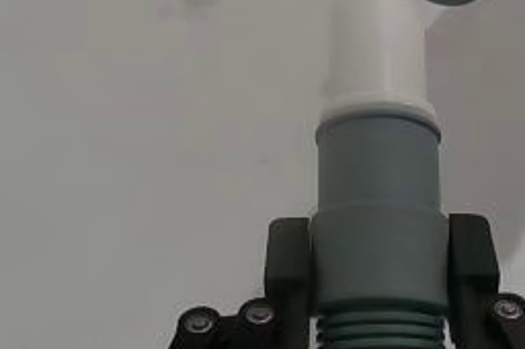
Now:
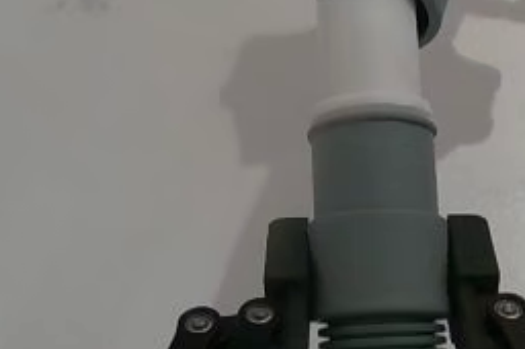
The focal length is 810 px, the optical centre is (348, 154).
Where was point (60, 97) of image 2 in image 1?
[156, 95]
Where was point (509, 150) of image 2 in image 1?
out of view
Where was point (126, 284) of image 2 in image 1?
[200, 265]
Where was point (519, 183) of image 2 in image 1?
out of view
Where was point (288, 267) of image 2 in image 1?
on the gripper
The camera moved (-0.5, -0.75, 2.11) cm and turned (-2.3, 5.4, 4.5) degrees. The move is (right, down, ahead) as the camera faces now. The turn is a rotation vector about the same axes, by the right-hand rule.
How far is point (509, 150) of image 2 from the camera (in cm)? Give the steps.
Match in image 1: out of view, so can't triangulate
Depth by eye ≈ 26.3 cm
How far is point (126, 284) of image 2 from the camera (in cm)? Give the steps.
Match in image 1: (200, 265)
Lens distortion: small
Corrected for the turn = (200, 265) rotated by (2.3, -5.4, -4.5) degrees = (129, 249)
Parallax in y = 249 - 284 = -35 px
Pixels from centre = 249 - 154 = 95 px
Depth = (focal length * move down - pixels from centre * move ahead) / parallax = (810 * (-0.75) - 95 * 2.11) / (-35) = (-607.5 - 200.45) / (-35) = -807.95 / (-35) = 23.1 cm
